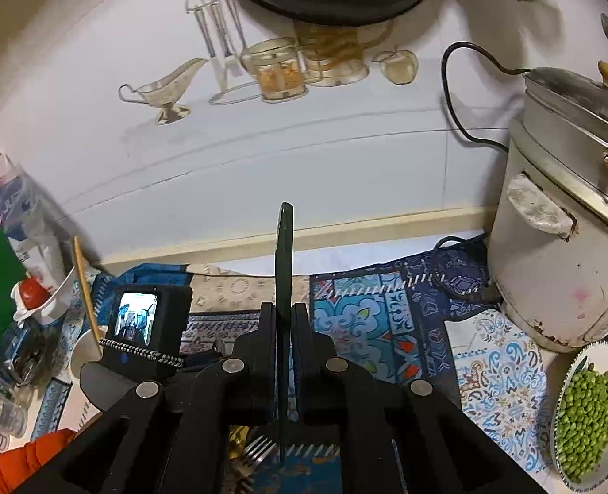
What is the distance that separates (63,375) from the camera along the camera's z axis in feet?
1.027

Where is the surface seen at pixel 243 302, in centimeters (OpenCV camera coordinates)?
(-8.8, 8.2, 38.7)

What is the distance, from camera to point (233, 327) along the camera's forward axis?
357mm

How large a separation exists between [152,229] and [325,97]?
1.157ft

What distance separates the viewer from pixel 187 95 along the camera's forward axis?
27.6cm

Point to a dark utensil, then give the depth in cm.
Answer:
[284, 271], 12.2 cm

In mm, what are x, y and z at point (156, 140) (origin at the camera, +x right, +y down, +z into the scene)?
(-200, -147, 315)

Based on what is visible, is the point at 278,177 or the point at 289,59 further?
the point at 278,177

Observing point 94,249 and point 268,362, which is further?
point 94,249

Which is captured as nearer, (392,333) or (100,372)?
(100,372)

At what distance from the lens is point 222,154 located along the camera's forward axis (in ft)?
1.096

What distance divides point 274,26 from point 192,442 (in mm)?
334

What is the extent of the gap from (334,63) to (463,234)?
1.001 feet

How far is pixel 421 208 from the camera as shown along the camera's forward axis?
38.3 cm

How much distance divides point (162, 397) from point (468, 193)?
43.6 centimetres

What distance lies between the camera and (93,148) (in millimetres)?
310

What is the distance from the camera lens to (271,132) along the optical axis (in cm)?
31.4

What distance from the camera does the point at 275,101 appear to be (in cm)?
28.7
